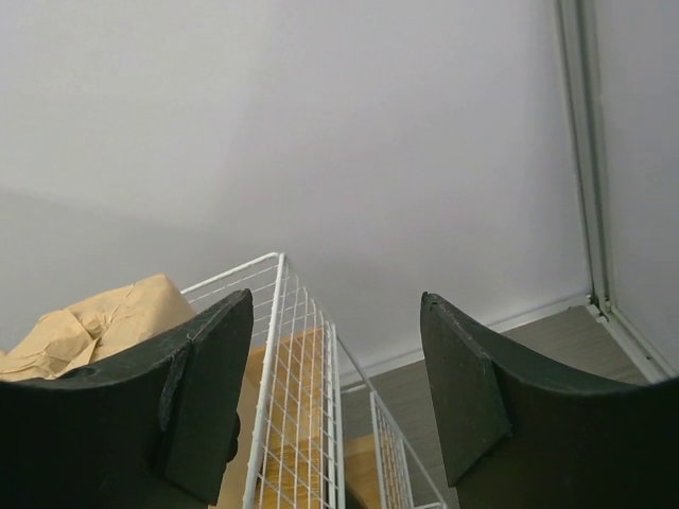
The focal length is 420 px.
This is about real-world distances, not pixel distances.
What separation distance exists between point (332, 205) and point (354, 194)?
3.7 cm

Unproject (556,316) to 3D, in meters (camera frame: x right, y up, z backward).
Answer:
(0.374, -0.109, -0.717)

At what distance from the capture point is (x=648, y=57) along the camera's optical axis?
1.344 feet

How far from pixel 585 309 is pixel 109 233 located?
2.570ft

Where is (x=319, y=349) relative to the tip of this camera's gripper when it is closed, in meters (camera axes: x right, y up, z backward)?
(-0.013, -0.051, -0.152)

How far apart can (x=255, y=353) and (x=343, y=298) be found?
440mm

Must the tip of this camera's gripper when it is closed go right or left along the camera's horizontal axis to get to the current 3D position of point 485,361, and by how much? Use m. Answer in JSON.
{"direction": "right", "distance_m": 0.032}

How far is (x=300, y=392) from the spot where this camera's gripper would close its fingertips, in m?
0.14

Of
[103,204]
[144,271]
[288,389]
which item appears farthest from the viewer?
[144,271]

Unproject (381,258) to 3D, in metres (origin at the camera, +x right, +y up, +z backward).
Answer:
(0.066, -0.007, -0.677)

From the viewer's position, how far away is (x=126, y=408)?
65mm

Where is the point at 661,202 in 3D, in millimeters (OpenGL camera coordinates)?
(373, 60, -478)

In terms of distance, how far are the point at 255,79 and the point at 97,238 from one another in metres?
0.35

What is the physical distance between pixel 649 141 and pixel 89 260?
0.78 m

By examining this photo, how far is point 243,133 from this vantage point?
55.3cm

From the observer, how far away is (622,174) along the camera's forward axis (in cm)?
53.3

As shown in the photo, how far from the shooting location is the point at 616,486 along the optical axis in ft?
0.16

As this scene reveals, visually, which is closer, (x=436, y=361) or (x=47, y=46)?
(x=436, y=361)

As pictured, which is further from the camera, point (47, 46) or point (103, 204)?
point (103, 204)

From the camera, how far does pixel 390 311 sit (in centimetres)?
74.1

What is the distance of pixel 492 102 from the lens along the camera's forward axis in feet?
1.79

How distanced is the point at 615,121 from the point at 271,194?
45.5cm

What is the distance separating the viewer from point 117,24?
47.9cm

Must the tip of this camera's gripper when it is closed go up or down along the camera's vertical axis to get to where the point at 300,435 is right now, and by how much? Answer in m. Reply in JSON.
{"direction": "down", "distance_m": 0.088}

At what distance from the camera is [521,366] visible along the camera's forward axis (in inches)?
3.17

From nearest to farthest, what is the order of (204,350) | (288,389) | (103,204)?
(204,350)
(288,389)
(103,204)

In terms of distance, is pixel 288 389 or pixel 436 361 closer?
pixel 436 361
